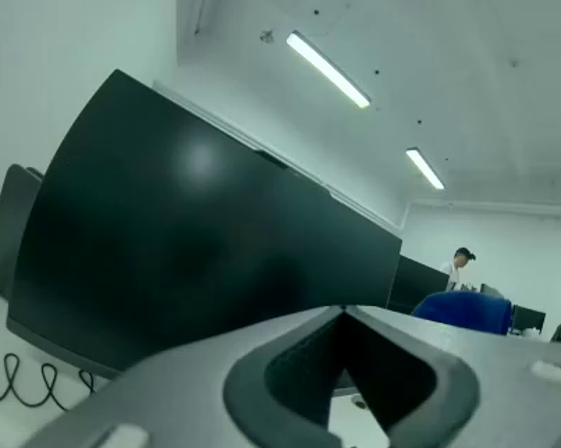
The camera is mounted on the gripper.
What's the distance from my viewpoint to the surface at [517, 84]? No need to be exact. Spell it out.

ninety-nine centimetres

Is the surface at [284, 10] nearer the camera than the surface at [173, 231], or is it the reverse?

the surface at [173, 231]

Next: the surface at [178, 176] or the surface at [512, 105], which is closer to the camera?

the surface at [178, 176]

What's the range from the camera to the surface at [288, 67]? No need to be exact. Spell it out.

two hundred sixty-four centimetres

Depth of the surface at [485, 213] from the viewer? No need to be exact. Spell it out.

two hundred fifty-five centimetres

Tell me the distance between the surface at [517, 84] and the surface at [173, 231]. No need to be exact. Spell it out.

two hundred ninety-nine centimetres

